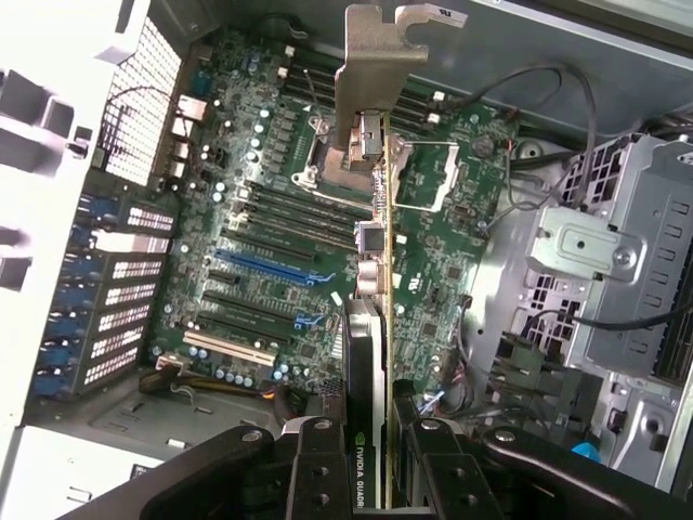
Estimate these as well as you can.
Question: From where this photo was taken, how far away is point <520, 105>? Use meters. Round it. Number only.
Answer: 0.39

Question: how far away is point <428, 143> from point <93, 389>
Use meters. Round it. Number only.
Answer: 0.35

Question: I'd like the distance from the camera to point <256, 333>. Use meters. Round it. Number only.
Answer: 0.40

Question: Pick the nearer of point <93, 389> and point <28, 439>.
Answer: point <28, 439>

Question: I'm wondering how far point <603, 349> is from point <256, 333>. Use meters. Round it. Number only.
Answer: 0.30

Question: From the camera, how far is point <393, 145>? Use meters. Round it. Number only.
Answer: 0.40

